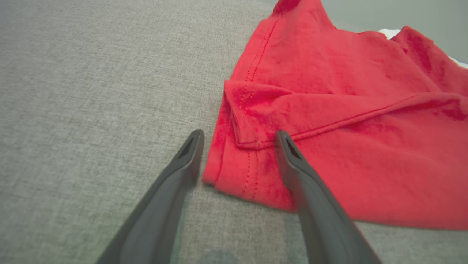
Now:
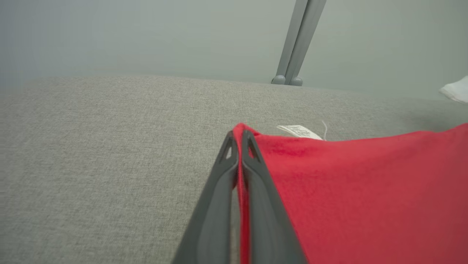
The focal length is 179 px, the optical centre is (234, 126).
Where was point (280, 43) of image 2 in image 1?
out of view
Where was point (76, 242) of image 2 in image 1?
[80, 49]
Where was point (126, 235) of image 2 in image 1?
[124, 50]
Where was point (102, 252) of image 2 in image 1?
[101, 56]
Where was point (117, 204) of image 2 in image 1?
[118, 34]
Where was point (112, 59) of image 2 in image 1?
out of view
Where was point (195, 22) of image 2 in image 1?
out of view
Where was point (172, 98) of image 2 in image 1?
out of view
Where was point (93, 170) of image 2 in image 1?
[99, 15]
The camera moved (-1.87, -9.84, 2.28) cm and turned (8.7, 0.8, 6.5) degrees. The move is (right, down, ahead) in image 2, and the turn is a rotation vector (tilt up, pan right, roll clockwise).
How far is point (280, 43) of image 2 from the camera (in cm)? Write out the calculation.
Match in image 1: out of view, so can't triangulate
Depth: about 50.0 cm
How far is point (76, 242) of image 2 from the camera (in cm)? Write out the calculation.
Match in image 1: (80, 49)
Lens distortion: too large to triangulate
Depth: about 10.8 cm
